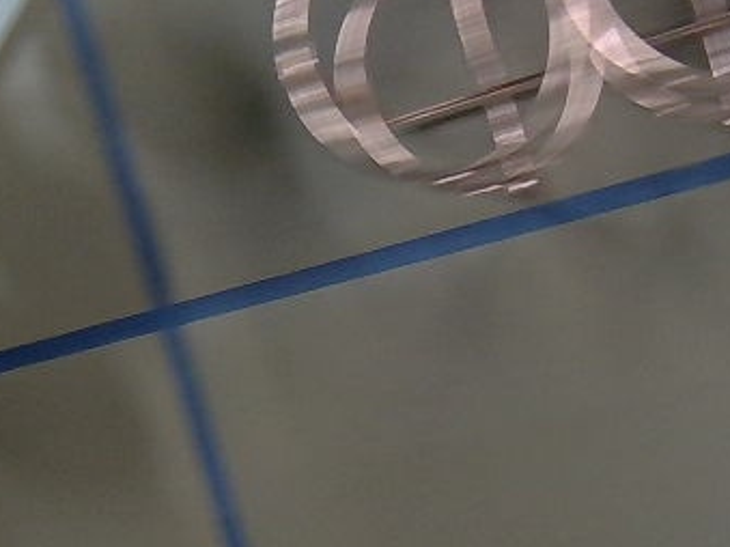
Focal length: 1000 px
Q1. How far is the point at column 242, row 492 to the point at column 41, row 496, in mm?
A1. 102

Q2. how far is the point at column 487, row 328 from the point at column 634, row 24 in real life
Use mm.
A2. 132

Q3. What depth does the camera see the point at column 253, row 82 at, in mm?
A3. 440

